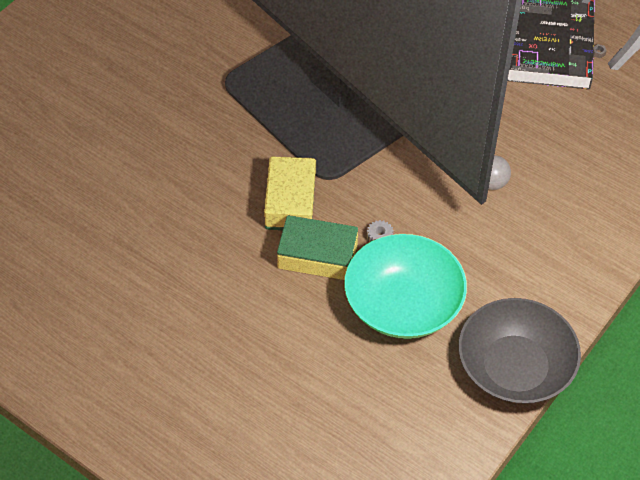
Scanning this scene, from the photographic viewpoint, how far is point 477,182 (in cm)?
159.2

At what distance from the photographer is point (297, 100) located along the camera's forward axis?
1795 mm

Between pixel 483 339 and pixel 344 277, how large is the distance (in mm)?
178

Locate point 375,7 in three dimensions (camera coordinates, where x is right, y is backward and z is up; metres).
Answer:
(0.062, -1.562, 0.258)

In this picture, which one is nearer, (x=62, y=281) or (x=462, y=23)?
(x=462, y=23)

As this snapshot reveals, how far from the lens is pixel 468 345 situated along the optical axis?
157.4 cm

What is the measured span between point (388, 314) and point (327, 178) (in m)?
0.208

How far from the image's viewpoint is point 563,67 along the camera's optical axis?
71.41 inches

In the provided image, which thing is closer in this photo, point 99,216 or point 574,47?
point 99,216

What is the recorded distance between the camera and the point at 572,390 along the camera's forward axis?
256.4 cm

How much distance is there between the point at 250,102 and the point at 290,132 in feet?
0.234

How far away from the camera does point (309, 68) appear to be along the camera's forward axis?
1.826 meters

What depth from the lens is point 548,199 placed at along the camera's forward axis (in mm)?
1719

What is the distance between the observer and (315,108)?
1787mm

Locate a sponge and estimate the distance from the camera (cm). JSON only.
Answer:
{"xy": [289, 190], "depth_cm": 167.8}

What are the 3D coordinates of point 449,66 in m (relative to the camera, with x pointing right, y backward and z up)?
(0.139, -1.506, 0.186)

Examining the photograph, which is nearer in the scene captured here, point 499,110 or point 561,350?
point 499,110

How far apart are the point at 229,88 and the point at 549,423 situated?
1.035 m
